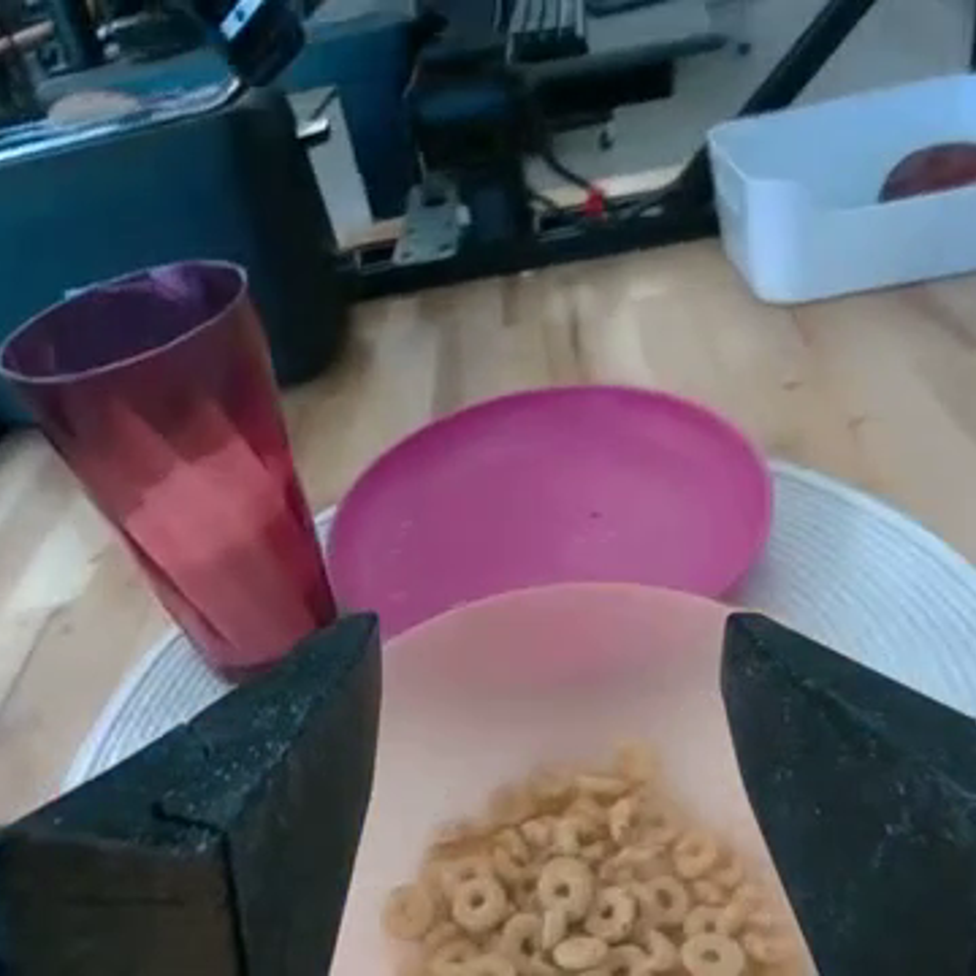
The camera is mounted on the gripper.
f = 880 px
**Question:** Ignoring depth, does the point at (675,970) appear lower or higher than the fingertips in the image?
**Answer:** In the image, the point at (675,970) appears lower than the fingertips.

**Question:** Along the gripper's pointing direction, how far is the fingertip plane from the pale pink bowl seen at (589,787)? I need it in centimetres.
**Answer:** I'd say 13.2cm.

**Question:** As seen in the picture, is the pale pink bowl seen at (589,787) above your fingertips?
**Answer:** No.

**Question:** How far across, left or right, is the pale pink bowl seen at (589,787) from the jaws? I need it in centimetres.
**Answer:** Best guess: 2.6cm to the right.

